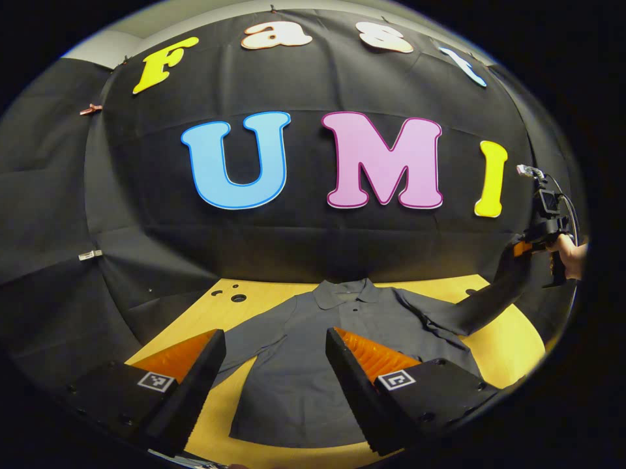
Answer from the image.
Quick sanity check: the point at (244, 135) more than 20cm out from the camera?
Yes.
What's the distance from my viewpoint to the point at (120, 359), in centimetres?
40.0
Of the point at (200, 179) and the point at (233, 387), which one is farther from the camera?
point at (200, 179)
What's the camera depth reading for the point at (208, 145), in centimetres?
51.0
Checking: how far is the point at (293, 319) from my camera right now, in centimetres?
52.4
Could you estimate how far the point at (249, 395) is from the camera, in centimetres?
26.4
